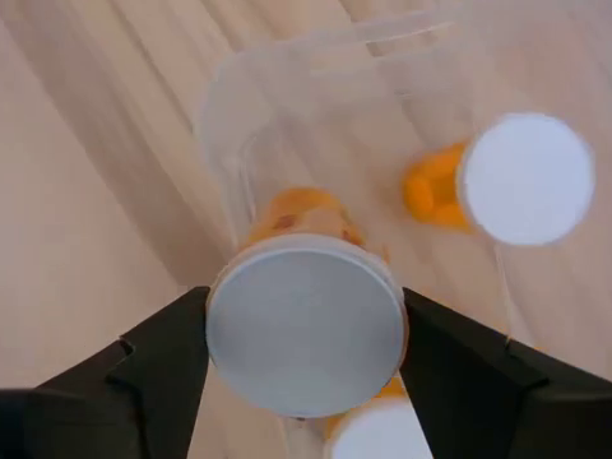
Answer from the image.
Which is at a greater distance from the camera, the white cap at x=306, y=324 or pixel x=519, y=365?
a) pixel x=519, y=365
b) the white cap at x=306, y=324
b)
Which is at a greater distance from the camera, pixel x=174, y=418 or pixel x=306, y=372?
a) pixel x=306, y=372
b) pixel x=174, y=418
a)
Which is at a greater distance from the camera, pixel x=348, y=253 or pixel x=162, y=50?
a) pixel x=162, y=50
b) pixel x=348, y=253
a)
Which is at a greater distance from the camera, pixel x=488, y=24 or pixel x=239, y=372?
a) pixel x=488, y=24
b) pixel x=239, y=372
a)
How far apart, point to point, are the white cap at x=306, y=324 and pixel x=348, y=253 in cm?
1.8 centimetres
